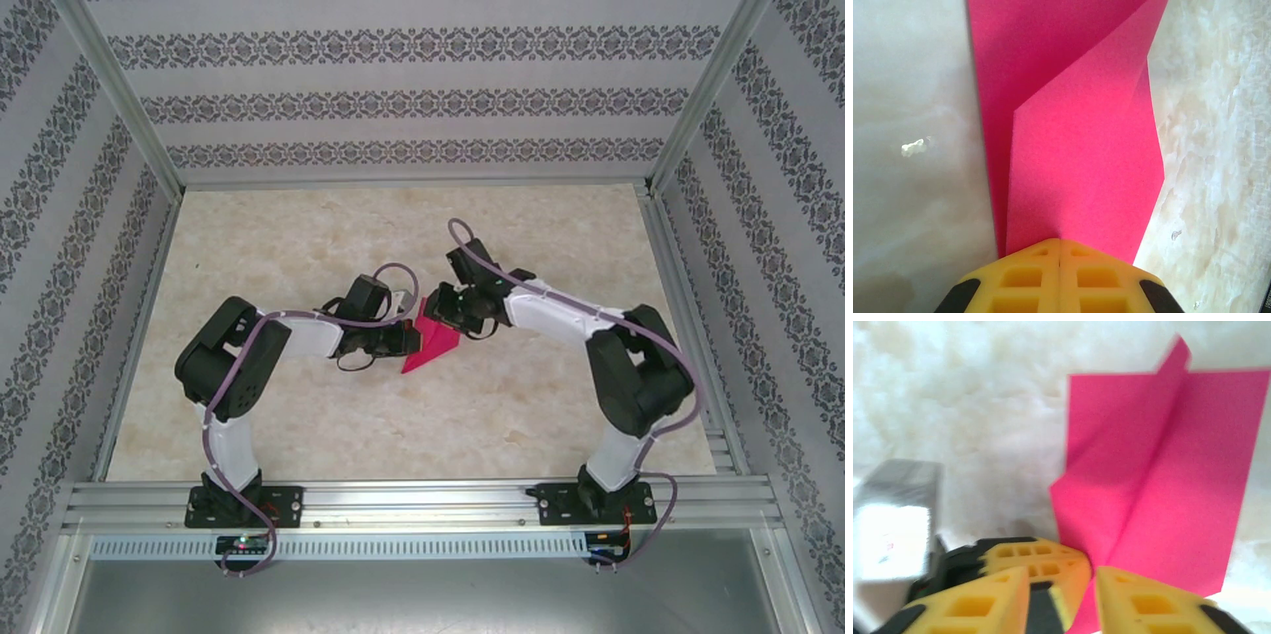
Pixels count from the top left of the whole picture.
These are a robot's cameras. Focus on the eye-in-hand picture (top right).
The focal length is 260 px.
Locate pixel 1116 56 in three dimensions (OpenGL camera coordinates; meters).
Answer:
(0.027, 0.046, -0.116)

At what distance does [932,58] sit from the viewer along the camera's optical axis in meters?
0.067

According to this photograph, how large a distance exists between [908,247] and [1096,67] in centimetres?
9.2

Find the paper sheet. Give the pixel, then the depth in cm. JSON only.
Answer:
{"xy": [1075, 130], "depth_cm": 10.0}

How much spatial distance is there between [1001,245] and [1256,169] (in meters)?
0.313

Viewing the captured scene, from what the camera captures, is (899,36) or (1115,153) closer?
(899,36)

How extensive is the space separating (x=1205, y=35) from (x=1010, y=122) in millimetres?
172

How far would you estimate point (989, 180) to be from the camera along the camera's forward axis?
0.079 m

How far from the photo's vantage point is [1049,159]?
92mm

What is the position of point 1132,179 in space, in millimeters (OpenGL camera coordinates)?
(37, -10, -127)

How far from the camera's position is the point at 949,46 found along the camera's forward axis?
70 millimetres

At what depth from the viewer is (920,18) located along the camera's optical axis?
65mm

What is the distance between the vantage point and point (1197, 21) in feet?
0.559

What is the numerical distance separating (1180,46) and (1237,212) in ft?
0.583

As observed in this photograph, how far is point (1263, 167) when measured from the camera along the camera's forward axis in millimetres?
305

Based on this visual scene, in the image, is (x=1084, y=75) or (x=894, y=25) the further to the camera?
(x=1084, y=75)

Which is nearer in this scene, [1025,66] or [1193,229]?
[1025,66]

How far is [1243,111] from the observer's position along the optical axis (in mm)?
244
